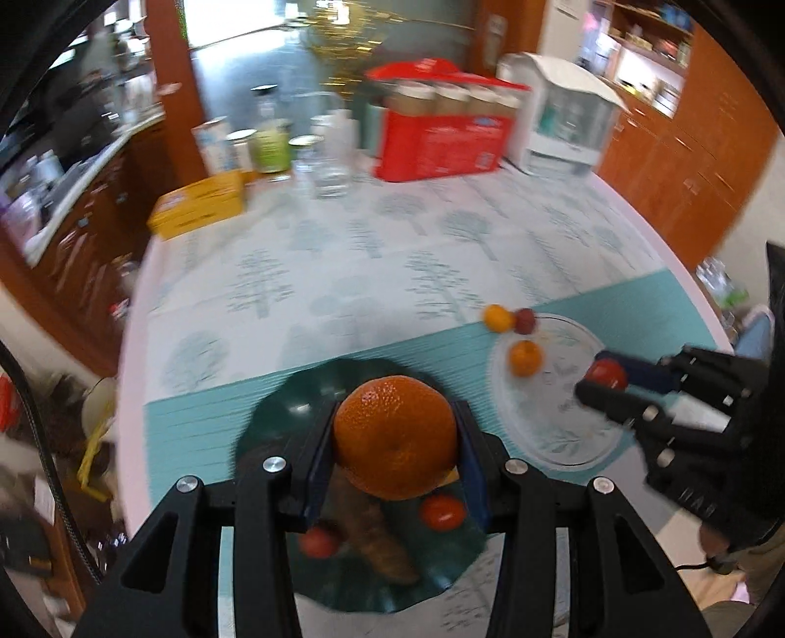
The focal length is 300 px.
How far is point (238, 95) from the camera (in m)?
0.411
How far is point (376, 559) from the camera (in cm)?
19.0
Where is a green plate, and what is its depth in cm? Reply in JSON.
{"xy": [342, 583], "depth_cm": 18.9}
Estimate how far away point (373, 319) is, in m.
0.350
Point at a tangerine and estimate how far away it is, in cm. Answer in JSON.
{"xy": [393, 430], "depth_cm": 9.2}
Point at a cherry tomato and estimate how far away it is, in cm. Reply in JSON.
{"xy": [442, 512], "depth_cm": 21.5}
